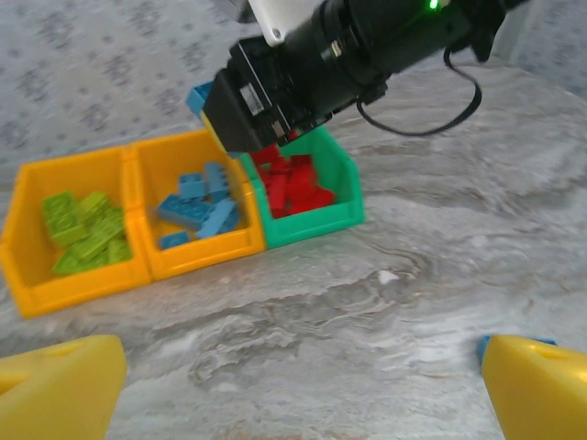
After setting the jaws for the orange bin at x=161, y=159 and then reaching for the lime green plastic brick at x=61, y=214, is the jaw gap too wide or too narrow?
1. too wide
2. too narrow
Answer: 1. too wide
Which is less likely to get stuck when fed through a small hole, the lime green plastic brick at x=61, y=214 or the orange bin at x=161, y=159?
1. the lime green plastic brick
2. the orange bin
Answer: 1. the lime green plastic brick
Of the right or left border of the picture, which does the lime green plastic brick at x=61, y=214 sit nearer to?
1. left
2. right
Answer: 1. left
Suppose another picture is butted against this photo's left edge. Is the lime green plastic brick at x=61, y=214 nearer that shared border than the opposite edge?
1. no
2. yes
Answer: 2. yes
